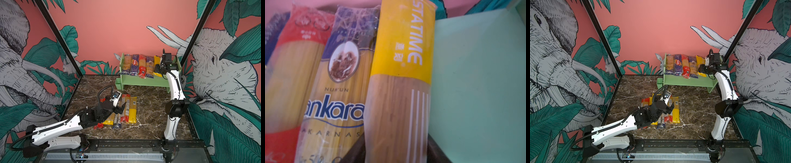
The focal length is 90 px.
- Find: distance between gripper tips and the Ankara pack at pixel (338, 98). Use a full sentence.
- Measured at the fingertips, my distance to the Ankara pack at pixel (338, 98) is 7.0 cm.
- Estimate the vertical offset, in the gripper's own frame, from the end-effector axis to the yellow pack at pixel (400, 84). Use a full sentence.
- The vertical component of the yellow pack at pixel (400, 84)'s offset from the gripper axis, in the wrist image, is 5.2 cm up.
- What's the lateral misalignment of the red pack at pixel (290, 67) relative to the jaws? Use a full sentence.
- Laterally, the red pack at pixel (290, 67) lies away from the gripper tips by 12.9 cm left.
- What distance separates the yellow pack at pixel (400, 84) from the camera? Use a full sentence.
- The camera is separated from the yellow pack at pixel (400, 84) by 7.8 cm.
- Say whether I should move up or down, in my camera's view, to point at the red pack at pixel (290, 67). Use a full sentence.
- Aiming the end effector at the red pack at pixel (290, 67) requires, in the camera image, a move up.
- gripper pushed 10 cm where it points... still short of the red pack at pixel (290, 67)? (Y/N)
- N
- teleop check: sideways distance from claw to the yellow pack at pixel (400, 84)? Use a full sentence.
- I need to move sideways to line up with the yellow pack at pixel (400, 84), and the move is 0.6 cm right.
